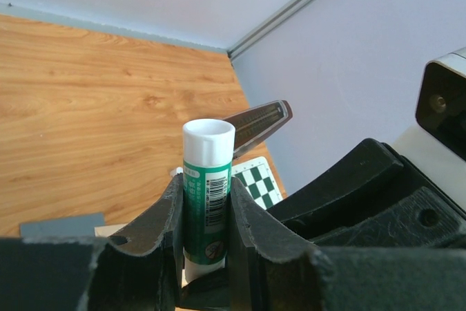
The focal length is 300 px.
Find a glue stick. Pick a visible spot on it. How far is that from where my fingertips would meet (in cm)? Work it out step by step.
Where the fingertips would meet: at (208, 183), depth ≈ 14.9 cm
Glue stick: at (208, 134), depth ≈ 10.5 cm
Forward = object depth - fingertip depth = 10.5 - 14.9 = -4.4 cm
Right of the fingertips ≈ 0.1 cm
Down from the fingertips ≈ -2.2 cm
Distance = √(forward² + right² + down²) = √((-4.4)² + 0.1² + (-2.2)²) = 4.9 cm
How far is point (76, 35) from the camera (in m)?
0.54
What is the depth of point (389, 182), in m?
0.15
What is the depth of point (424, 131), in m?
0.15
